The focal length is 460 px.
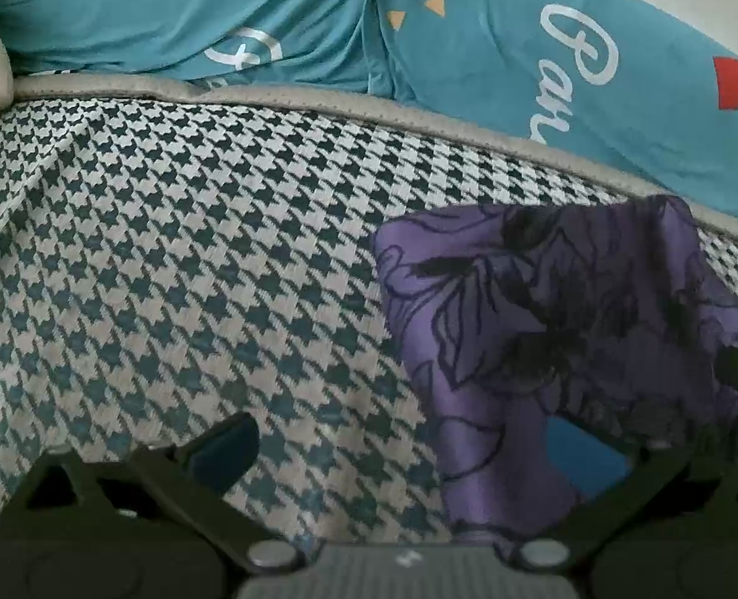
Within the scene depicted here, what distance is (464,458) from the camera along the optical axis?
0.559 ft

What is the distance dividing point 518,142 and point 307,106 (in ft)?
0.610

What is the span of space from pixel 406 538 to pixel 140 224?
0.243m

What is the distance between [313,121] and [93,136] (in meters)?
0.189

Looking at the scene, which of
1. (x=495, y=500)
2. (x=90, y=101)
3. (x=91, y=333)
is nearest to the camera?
(x=495, y=500)

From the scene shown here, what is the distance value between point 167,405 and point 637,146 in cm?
44.0

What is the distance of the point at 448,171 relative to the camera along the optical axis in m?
0.341

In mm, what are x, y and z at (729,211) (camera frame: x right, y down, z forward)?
(394, -102, 387)

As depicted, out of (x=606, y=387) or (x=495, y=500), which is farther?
(x=606, y=387)

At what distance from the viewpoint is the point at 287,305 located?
0.254 meters

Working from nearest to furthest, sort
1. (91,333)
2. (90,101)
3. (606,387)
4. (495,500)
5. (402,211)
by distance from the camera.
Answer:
(495,500)
(606,387)
(91,333)
(402,211)
(90,101)

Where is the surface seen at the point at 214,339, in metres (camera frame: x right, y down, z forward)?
(-0.083, 0.021, 0.236)

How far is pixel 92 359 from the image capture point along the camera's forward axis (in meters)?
0.217

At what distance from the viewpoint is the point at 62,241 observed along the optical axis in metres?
0.257

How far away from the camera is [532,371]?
0.639 ft

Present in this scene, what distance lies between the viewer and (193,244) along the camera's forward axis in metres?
0.268

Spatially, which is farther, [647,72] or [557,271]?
[647,72]

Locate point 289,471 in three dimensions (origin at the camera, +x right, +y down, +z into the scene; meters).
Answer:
(-0.038, 0.081, 0.204)

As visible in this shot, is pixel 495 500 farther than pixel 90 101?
No

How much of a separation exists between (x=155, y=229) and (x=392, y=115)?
0.213 meters

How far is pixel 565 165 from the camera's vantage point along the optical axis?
1.220 ft

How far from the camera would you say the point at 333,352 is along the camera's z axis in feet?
0.799

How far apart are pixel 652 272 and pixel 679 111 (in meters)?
0.229
